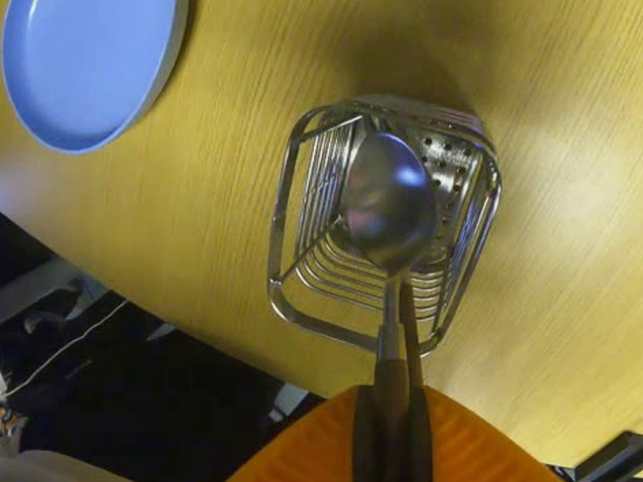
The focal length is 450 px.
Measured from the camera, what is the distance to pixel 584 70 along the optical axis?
184 mm

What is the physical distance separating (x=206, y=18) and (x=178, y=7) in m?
0.022

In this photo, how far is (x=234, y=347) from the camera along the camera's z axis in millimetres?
348

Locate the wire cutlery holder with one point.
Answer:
(299, 190)

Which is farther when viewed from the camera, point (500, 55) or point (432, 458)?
point (500, 55)

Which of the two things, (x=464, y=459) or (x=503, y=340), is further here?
(x=503, y=340)

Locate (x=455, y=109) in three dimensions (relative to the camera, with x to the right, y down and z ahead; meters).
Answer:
(0.067, -0.078, 0.214)

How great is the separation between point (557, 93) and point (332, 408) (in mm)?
198

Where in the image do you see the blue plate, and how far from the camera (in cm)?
[94, 25], 26.3 cm

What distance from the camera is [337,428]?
0.381 ft

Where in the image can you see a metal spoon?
[388, 205]

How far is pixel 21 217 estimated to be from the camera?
1.300ft

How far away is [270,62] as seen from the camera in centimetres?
23.8

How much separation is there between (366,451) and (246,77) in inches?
9.10

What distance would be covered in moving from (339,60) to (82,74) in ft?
0.671

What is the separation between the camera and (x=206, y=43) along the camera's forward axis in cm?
24.6

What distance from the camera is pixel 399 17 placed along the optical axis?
20.5cm

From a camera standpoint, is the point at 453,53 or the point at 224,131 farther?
the point at 224,131

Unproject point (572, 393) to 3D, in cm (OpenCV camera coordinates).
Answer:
(16.9, 12.6, 26.0)

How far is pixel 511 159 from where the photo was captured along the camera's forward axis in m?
0.215
